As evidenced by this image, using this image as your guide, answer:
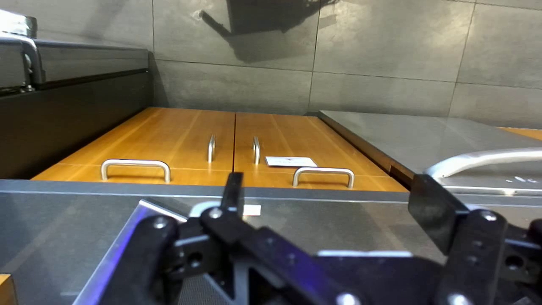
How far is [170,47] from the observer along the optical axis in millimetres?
1120

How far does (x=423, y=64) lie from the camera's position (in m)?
1.228

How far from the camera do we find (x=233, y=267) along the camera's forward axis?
9.8 centimetres

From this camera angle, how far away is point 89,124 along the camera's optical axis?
669 millimetres

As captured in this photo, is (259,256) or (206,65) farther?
(206,65)

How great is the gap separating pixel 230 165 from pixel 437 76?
1.046 metres

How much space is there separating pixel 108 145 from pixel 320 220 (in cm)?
48.0

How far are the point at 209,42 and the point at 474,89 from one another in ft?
3.530

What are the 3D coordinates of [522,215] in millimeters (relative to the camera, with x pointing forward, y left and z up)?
(463, -373, -93)

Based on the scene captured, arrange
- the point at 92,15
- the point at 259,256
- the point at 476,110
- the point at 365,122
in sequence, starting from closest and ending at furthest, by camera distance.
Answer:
the point at 259,256, the point at 365,122, the point at 92,15, the point at 476,110

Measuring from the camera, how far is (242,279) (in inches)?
3.76

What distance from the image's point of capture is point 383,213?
43.4cm

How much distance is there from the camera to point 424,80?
1248 mm

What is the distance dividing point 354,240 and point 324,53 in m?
0.891

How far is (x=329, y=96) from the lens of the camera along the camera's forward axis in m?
1.227

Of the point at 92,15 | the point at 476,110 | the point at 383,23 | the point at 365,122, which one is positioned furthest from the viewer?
the point at 476,110

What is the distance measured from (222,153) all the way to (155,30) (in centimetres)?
69.0

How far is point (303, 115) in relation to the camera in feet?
4.070

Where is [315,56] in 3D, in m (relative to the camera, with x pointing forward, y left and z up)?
(1.176, -0.165, 0.365)

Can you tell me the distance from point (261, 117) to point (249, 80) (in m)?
0.205

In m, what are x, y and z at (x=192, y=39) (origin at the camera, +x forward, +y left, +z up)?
(1.117, 0.285, 0.411)

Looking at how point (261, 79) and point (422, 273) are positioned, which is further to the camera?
point (261, 79)
